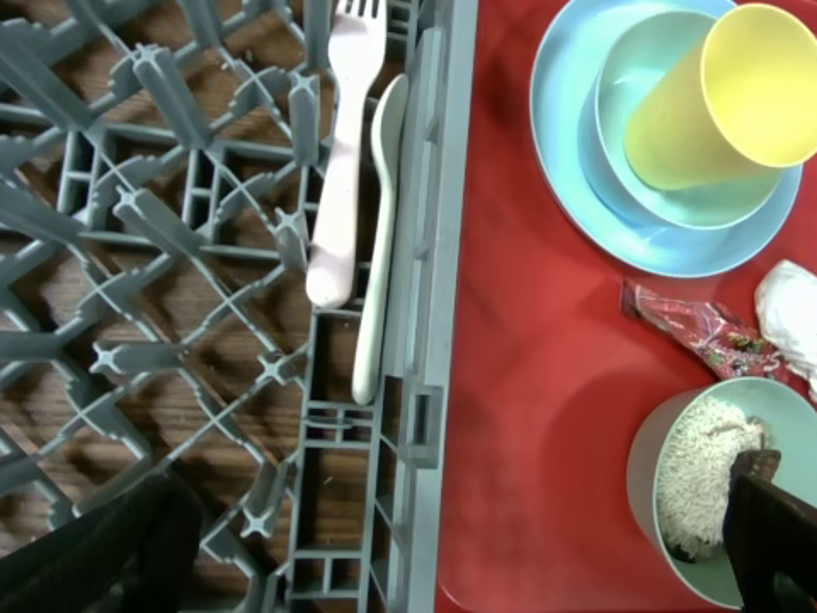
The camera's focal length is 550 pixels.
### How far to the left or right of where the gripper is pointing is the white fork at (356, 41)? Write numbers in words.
forty-nine millimetres left

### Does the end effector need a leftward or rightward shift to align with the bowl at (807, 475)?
right

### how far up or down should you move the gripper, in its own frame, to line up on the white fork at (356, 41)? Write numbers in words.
seventy-one millimetres up

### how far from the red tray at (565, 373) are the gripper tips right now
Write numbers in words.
two hundred twenty-nine millimetres

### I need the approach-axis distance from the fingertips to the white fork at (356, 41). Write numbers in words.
two hundred thirteen millimetres

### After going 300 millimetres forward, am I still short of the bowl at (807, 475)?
no

